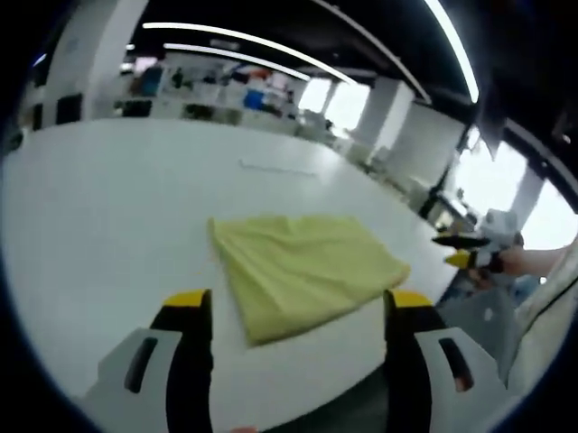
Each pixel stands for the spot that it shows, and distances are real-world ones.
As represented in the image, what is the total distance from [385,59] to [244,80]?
4264mm

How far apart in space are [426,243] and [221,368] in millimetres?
683

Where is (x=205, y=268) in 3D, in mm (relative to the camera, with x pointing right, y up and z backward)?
(-122, -76, -230)

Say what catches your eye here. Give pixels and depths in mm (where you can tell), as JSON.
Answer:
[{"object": "white table", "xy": [108, 216]}, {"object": "pale yellow garment", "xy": [302, 269], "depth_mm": 292}]

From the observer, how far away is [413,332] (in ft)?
0.206

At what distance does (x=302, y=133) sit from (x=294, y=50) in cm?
355.5

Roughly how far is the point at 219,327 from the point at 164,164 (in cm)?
42.6

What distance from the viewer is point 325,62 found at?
174.74 inches

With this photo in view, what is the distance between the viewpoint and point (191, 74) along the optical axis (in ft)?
16.851

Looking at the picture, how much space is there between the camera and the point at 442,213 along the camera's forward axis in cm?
217.7

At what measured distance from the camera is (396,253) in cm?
43.2

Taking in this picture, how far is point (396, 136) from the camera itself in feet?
13.475

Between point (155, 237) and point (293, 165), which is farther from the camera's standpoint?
point (293, 165)

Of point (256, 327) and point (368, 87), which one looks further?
point (368, 87)

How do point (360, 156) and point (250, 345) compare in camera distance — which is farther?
point (360, 156)

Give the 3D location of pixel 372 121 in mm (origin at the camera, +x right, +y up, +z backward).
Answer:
(1817, 2157, -3987)

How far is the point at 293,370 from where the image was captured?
0.154m

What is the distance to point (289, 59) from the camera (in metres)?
5.042
